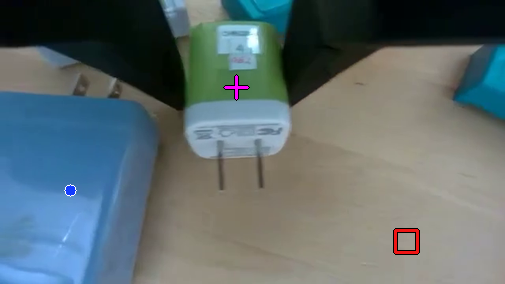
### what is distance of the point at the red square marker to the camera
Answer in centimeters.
about 9.2 cm

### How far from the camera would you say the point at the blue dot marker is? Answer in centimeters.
about 6.6 cm

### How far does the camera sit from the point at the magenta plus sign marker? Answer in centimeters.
about 8.1 cm

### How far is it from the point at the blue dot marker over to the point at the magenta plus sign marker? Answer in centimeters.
about 5.4 cm

